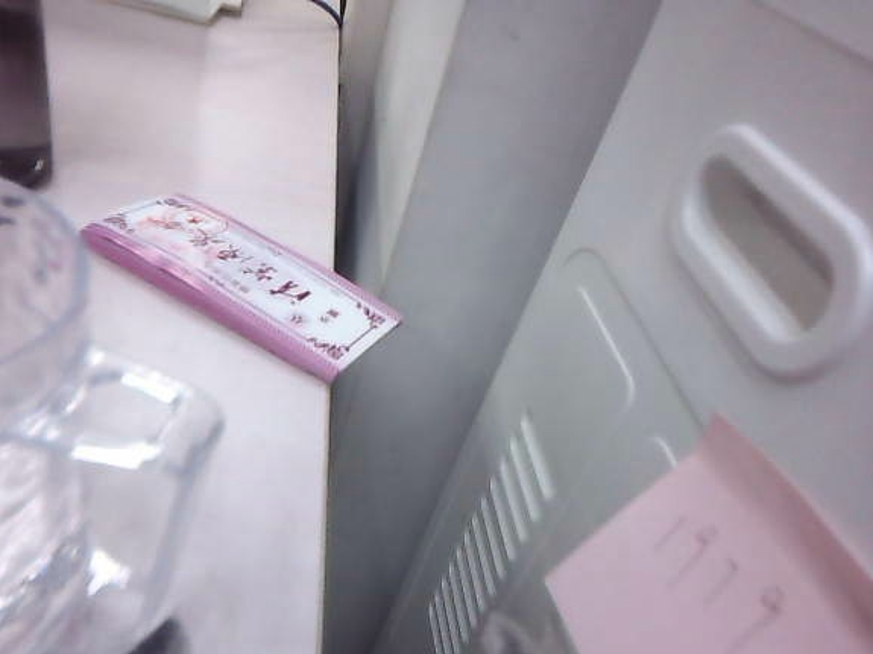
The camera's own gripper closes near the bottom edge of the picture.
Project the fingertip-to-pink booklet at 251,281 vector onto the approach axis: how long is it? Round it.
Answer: 0.21 m
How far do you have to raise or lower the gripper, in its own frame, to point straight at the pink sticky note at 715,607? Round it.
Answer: 0.06 m down
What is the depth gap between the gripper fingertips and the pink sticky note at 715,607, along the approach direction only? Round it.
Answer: 0.06 m
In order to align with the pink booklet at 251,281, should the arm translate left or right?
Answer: Left
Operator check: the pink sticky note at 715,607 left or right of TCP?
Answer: Right
